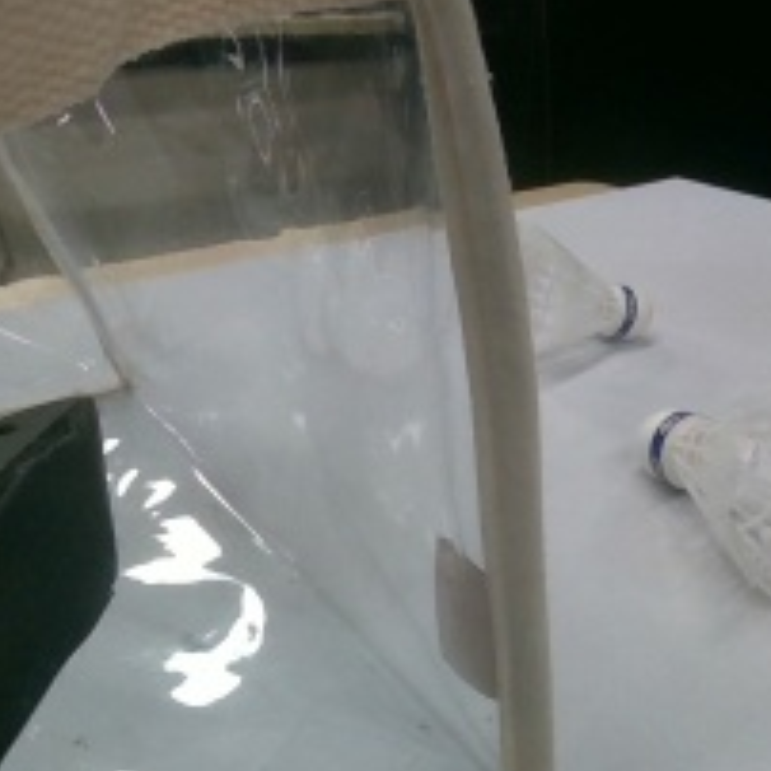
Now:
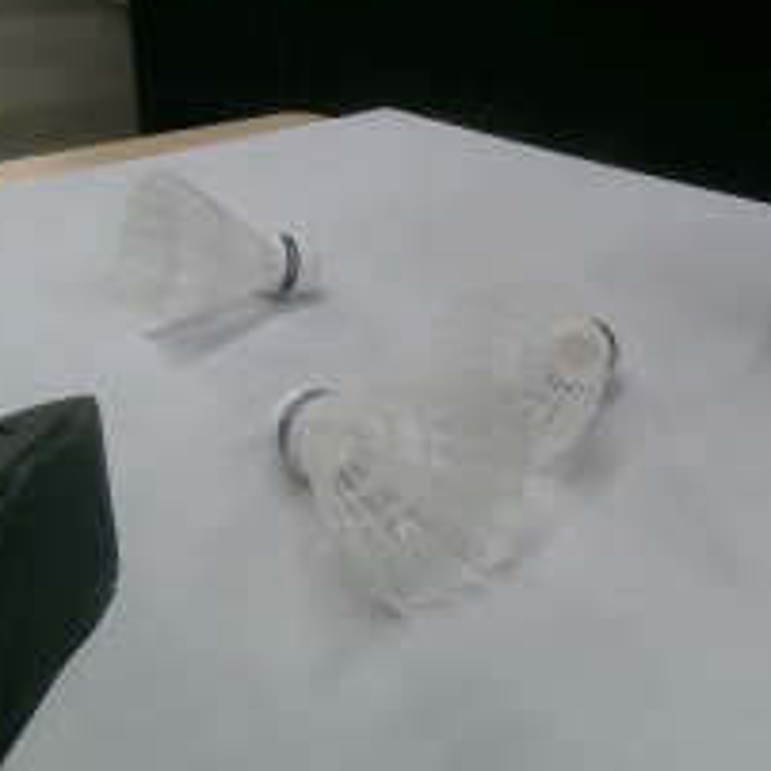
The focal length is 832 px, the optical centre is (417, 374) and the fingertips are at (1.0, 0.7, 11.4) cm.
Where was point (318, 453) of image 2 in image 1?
[697, 462]
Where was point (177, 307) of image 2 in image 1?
[544, 341]
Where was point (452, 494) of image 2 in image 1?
out of view
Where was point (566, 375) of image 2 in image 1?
out of view
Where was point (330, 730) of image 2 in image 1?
[729, 680]
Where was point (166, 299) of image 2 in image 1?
[537, 333]
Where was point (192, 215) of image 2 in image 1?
[559, 265]
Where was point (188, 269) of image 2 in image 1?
[555, 309]
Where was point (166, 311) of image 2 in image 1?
[536, 343]
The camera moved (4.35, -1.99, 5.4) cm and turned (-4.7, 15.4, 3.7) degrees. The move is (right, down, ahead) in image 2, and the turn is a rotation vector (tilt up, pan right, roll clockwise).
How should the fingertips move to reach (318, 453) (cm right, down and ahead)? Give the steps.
Match in image 1: (697, 462)
Lens distortion: small
With the camera's turn undone = (697, 462) rotated by (4.7, -15.4, -3.7) degrees = (465, 380)
Shift in x = 465 − 318 = 147 px
Pixels from centre = 465 − 417 = 48 px
Depth = (focal length × move right − pixels from centre × move ahead) / shift = (832 × 4.35 − 48 × 5.4) / 147 = (3619.2 − 259.2) / 147 = 3360 / 147 = 22.9 cm
Right of the camera = (x − centre x) × depth / focal length = (318 − 417) × 22.9 / 832 = -2.7 cm
Down from the camera = (y − centre y) × depth / focal length = (453 − 374) × 22.9 / 832 = 2.2 cm
From the fingertips = (right, down, depth) − fingertips = (-2.7, 2.2, 22.9) − (1.0, 0.7, 11.4) = (-3.7, 1.5, 11.5) cm
Between the fingers? no
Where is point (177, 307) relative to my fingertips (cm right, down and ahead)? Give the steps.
Match in image 1: (544, 341)
Lens distortion: small
With the camera's turn undone = (544, 341) rotated by (4.7, -15.4, -3.7) degrees = (314, 271)
Shift in x = 314 − 177 = 137 px
Pixels from centre = 314 − 417 = -103 px
Depth = (focal length × move right − pixels from centre × move ahead) / shift = (832 × 4.35 − (-103) × 5.4) / 137 = (3619.2 − (-556.2)) / 137 = 4175.4 / 137 = 30.5 cm
Right of the camera = (x − centre x) × depth / focal length = (177 − 417) × 30.5 / 832 = -8.8 cm
Down from the camera = (y − centre y) × depth / focal length = (307 − 374) × 30.5 / 832 = -2.5 cm
From the fingertips = (right, down, depth) − fingertips = (-8.8, -2.5, 30.5) − (1.0, 0.7, 11.4) = (-9.8, -3.2, 19.1) cm
Between the fingers? no
